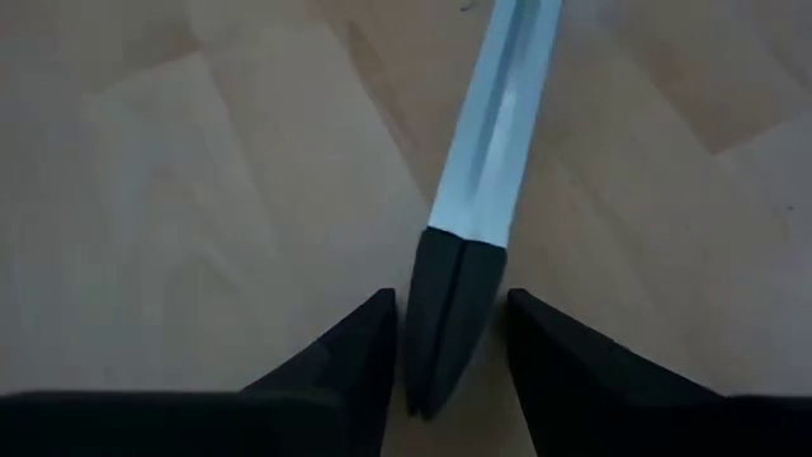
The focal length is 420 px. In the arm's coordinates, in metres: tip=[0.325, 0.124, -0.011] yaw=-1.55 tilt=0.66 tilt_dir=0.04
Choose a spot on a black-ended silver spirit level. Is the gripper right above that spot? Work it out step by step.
Black-ended silver spirit level: at (476, 191)
Going straight down, the gripper lands at: (450, 301)
Error right in the picture ≈ 0.004 m
Error up in the picture ≈ 0.020 m
Picture right, in the arm's axes = (cos(yaw), sin(yaw)) = (cos(-1.55), sin(-1.55)) = (0.021, -1.000)
Picture up, in the arm's axes = (-sin(yaw), cos(yaw)) = (1.000, 0.021)
Move = error right × picture right + error up × picture up = 0.004 × (0.021, -1.000) + 0.020 × (1.000, 0.021) = (0.020, -0.004) m
Target = tip + move = (0.325, 0.124) + (0.020, -0.004) = (0.345, 0.120) m
Length of the move = √(0.020² + (-0.004)²) = 0.02040 m
Lined up (within 0.02 m)? 0.02040 ≥ 0.02, so no
